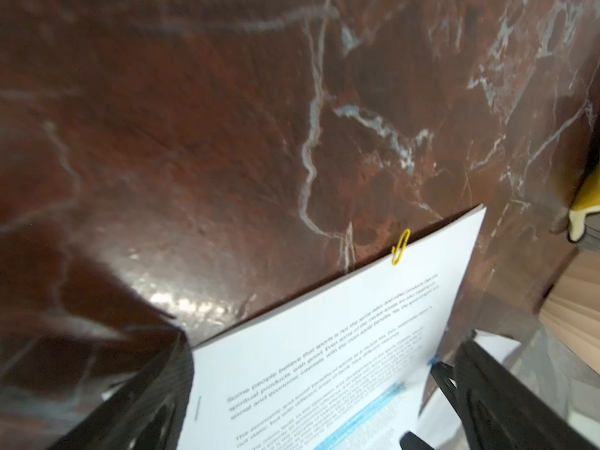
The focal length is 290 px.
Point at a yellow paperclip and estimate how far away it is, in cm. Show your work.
Pixel: (399, 247)
Endpoints: (392, 263), (406, 229)
Apparent size = sqrt((406 - 392)**2 + (263 - 229)**2) = 37 px
Real size ~ 1.9 cm
Depth = focal length * real size / apparent size = 290 * 1.9 / 37 = 14.9 cm
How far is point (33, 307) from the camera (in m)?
0.067
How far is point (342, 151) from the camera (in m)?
0.103
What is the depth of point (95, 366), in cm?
8.2
